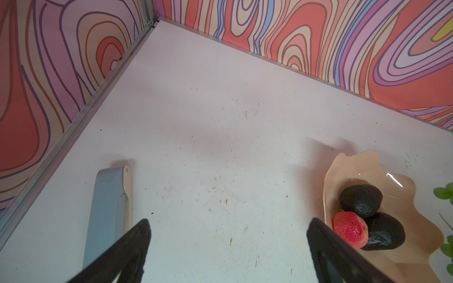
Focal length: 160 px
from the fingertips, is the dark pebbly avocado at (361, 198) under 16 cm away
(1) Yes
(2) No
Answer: 2
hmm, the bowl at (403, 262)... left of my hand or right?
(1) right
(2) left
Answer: 1
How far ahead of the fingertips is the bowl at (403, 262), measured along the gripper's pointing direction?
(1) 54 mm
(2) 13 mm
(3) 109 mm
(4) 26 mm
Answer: 3
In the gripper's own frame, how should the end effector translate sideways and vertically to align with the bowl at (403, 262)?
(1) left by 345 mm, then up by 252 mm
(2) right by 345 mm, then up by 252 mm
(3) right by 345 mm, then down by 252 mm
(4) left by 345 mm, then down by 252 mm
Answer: 3
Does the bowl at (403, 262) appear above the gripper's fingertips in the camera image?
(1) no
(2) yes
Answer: 1
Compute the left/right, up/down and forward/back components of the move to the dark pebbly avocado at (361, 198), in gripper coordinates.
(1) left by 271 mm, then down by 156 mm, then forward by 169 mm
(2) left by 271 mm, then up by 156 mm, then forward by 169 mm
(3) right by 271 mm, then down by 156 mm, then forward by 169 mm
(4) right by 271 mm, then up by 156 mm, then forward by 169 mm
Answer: 3
